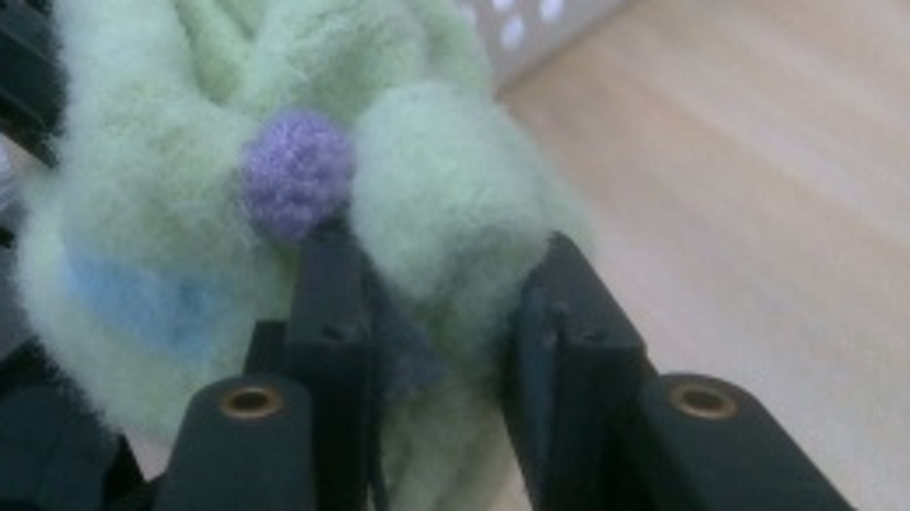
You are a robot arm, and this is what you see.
The camera's distance to the plush toy at pixel <281, 103> comes out to nine centimetres.
